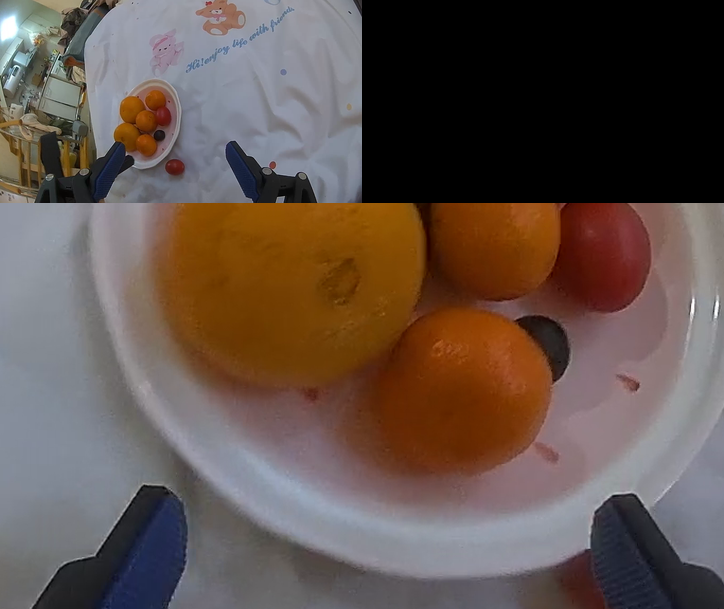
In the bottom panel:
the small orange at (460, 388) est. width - 4.6 cm
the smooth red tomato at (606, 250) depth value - 18.5 cm
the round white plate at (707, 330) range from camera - 19.1 cm
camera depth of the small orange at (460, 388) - 15.6 cm
